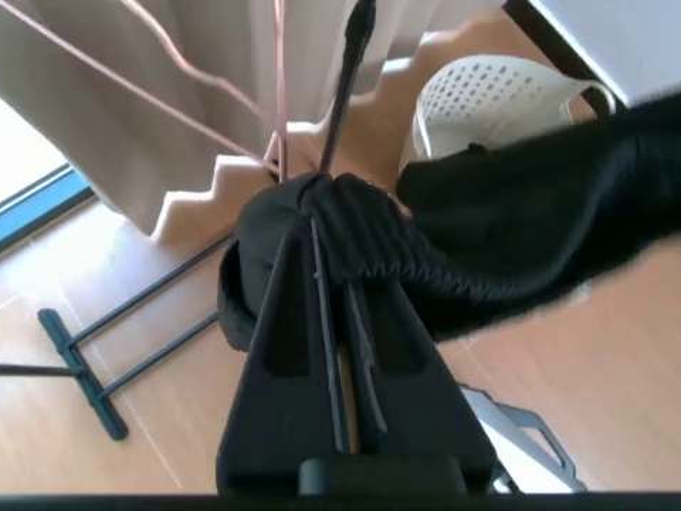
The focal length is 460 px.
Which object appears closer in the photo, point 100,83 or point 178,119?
point 100,83

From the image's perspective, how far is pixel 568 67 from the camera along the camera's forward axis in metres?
1.59

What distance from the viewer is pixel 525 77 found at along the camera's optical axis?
125.1 centimetres

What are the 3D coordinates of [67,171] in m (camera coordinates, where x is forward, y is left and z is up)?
(1.221, 0.757, 0.235)

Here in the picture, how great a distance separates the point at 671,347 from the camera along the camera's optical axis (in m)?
1.43

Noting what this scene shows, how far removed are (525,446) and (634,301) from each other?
2.169 ft

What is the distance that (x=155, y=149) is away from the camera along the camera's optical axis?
101.7 centimetres

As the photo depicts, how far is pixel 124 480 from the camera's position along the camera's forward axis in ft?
3.68

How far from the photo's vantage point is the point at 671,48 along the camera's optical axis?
4.347ft

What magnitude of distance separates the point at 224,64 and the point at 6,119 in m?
0.51

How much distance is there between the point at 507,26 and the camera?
5.398ft

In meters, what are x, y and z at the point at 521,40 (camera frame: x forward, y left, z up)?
(1.639, -0.605, 0.727)

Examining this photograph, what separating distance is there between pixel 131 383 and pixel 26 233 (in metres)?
0.51

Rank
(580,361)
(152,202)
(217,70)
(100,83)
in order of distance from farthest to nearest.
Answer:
1. (580,361)
2. (152,202)
3. (217,70)
4. (100,83)

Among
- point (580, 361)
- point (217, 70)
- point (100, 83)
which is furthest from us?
point (580, 361)

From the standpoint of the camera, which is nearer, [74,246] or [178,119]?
[178,119]

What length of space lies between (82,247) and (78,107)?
24.55 inches

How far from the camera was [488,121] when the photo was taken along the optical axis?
142.0 centimetres

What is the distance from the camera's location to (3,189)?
1141mm

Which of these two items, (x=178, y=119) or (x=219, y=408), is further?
(x=219, y=408)

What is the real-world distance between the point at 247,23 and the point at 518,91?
2.602ft

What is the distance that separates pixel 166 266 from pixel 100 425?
0.45 meters

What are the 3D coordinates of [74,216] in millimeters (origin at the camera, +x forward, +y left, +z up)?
(1259, 758, 112)
